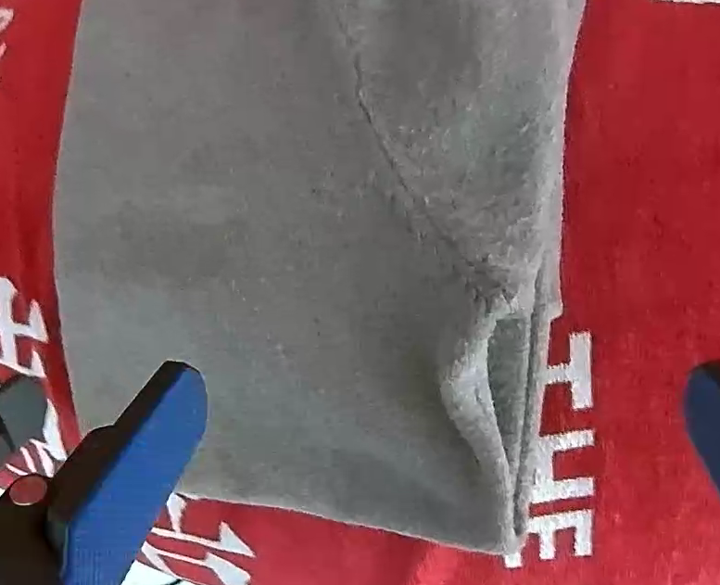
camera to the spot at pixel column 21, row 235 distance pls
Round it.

30 cm from the camera.

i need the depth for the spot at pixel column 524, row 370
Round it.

Roughly 19 cm from the viewpoint.

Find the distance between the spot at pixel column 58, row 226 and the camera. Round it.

Around 22 cm.

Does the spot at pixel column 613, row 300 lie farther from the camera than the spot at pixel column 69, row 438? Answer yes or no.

no

